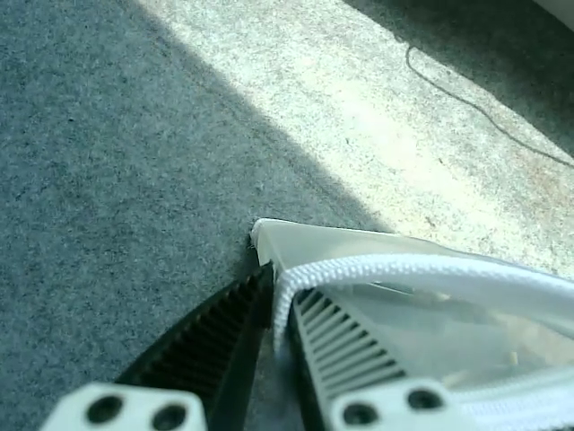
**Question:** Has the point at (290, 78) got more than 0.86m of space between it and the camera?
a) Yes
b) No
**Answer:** b)

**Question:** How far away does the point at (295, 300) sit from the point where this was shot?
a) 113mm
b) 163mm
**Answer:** a)

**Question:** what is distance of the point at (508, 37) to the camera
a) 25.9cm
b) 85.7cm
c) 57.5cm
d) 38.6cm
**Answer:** d)

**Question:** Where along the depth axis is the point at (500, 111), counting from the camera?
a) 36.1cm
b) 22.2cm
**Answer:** a)

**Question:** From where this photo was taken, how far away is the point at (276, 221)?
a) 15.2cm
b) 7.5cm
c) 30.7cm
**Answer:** c)

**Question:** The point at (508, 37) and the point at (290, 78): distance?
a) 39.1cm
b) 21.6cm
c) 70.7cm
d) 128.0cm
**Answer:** b)

